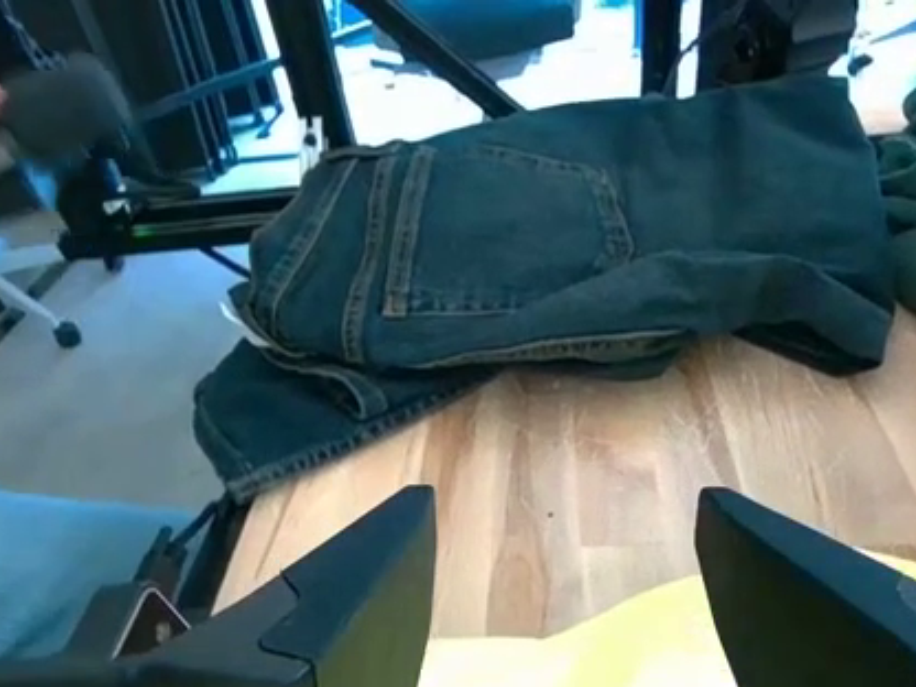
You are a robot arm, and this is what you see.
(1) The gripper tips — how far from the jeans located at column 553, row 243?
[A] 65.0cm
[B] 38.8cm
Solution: B
